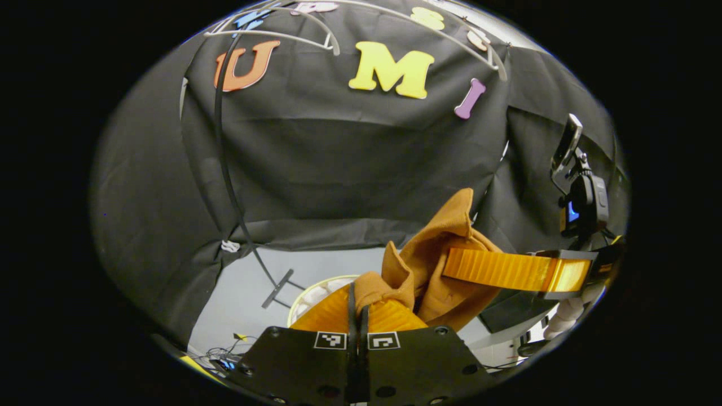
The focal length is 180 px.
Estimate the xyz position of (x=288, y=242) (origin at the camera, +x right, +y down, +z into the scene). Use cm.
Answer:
(-34.4, 19.6, 80.1)

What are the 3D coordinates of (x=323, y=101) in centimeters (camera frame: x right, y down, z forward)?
(-12.3, -40.1, 50.1)

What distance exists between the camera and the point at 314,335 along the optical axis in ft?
0.218

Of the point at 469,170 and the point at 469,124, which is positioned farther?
the point at 469,170

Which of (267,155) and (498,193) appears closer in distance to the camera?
(267,155)

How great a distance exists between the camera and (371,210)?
0.833m

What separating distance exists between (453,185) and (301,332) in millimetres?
898

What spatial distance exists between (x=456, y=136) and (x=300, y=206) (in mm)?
759

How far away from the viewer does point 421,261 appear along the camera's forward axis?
0.565 feet

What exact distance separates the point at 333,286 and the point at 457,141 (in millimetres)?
766

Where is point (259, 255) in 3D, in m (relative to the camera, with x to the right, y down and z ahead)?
(-0.488, 0.267, 0.751)

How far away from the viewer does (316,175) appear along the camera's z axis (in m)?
0.669

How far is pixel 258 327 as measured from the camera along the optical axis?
0.479 meters

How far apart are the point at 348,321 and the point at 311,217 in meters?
0.747

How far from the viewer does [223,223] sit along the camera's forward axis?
675 millimetres

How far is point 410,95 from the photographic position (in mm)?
516

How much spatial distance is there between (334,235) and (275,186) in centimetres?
37.5

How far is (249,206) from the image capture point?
2.314 feet

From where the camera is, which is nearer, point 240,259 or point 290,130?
point 290,130

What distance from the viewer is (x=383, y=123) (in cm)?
57.8

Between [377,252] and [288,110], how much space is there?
798 mm
